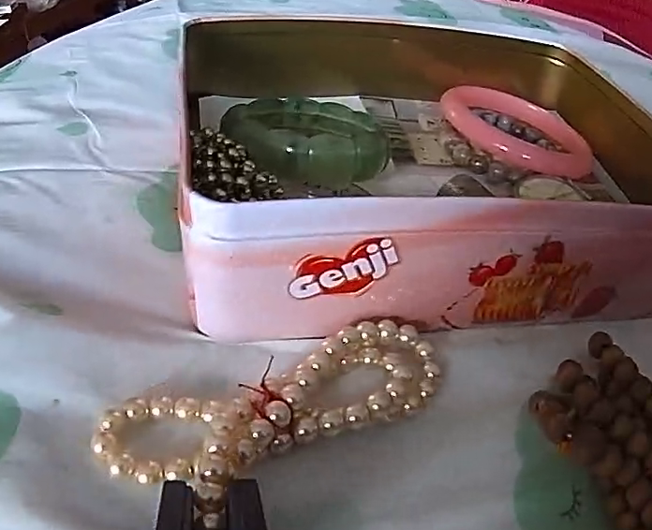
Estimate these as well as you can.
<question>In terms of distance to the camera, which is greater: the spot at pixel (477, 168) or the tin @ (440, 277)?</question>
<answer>The spot at pixel (477, 168)</answer>
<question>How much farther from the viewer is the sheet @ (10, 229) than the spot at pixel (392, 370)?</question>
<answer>Approx. 2.4cm</answer>
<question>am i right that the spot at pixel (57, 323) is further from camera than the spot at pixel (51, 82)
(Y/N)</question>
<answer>N</answer>
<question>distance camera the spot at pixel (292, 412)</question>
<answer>Approx. 13.5cm</answer>
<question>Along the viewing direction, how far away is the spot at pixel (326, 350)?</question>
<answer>Approx. 15.3cm</answer>
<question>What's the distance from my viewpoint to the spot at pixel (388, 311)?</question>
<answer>Approx. 16.3cm</answer>
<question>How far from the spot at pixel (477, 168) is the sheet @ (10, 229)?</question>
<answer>Approx. 18.5cm</answer>
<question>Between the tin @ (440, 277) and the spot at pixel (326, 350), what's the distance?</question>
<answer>Approx. 3.8cm</answer>
